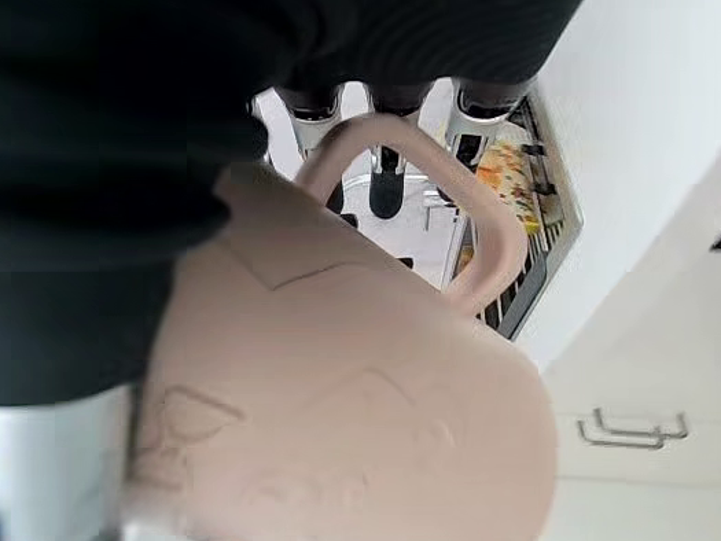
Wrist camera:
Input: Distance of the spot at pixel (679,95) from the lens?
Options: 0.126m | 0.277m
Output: 0.277m
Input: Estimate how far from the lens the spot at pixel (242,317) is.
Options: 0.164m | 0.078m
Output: 0.078m
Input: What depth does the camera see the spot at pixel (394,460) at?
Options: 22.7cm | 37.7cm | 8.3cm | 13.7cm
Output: 8.3cm
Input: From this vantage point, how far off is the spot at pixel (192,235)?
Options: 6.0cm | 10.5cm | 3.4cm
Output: 6.0cm
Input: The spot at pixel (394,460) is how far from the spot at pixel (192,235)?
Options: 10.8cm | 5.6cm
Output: 5.6cm
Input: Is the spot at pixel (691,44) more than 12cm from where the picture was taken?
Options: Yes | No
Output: Yes
